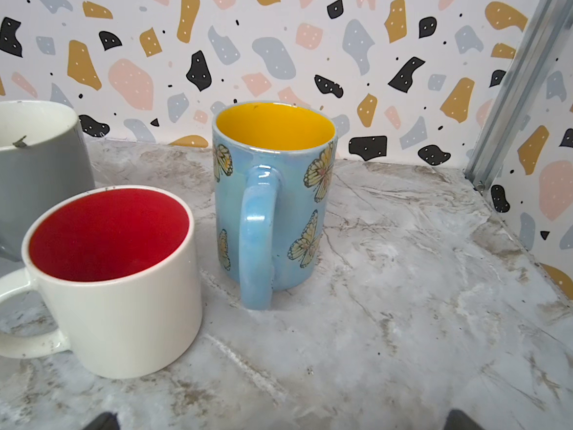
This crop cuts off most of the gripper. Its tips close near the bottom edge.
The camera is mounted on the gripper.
> How far across, left or right, is the grey mug at [10, 150] from the jaws?
left by 15.7 centimeters
> How much do the fingers need to go left or right to get in line with the red-lined mug at [108, 250]?
left by 11.4 centimeters
> How far forward of the tool tip is the red-lined mug at [108, 250], along the tool axis?
13.5 centimeters
> Gripper vs the grey mug at [10, 150] in the camera picture: move up or move down to point straight at it?
up
